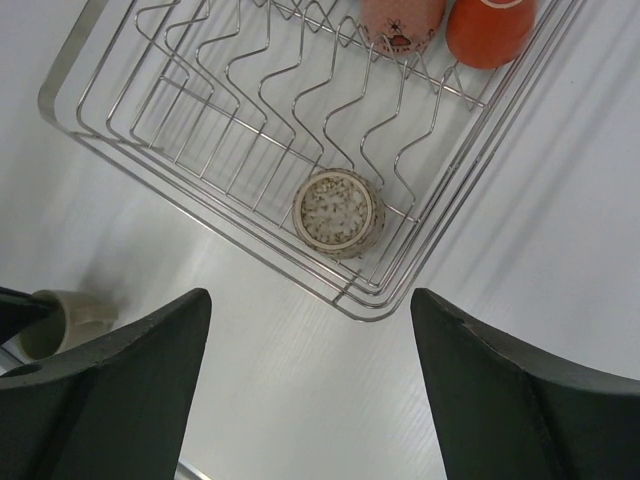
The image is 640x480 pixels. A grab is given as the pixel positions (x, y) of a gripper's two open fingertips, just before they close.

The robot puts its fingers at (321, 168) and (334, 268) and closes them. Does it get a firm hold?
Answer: Yes

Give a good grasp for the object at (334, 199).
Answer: [[303, 256], [377, 177]]

